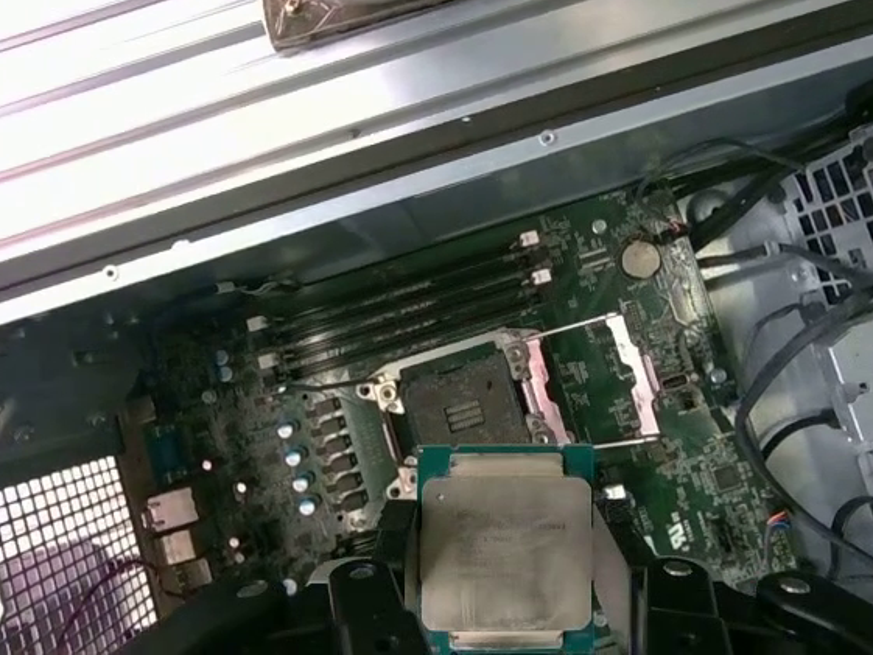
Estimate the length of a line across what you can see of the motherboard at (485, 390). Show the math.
Actual size: about 30.3 cm
Edge pixels: (151, 395), (734, 387)
Size in the image = sqrt((734 - 151)^2 + (395 - 387)^2) = 583 px
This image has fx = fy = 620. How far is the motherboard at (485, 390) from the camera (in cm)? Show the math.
Distance from the camera = focal length * actual size / size in the image = 620 * 30.3 / 583 = 32.2 cm
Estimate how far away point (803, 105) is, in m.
0.276
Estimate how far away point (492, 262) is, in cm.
33.0
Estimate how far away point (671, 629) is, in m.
0.094
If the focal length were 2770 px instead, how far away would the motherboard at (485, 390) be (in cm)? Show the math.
Distance from the camera = focal length * actual size / size in the image = 2770 * 30.3 / 583 = 144.0 cm
